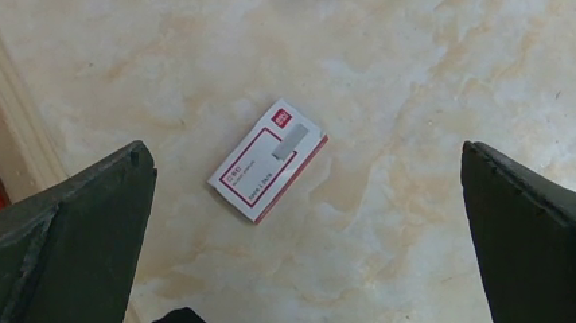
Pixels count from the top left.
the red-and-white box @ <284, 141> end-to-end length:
6.7 centimeters.
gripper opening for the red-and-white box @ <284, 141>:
3.9 centimeters.
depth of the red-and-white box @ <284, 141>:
31.9 centimeters.
